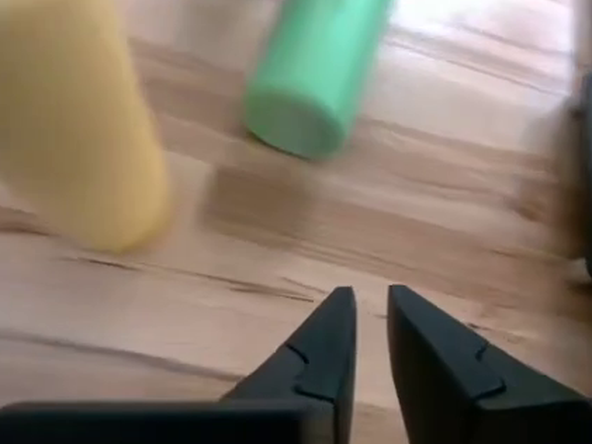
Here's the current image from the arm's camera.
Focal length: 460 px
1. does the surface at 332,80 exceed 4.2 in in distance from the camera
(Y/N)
Y
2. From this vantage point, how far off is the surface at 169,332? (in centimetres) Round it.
20 cm
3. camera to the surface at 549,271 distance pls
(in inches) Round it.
9 in
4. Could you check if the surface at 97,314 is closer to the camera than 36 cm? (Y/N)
Y
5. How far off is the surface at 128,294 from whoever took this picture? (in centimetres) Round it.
20 cm
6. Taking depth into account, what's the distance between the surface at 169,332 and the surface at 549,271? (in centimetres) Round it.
19 cm
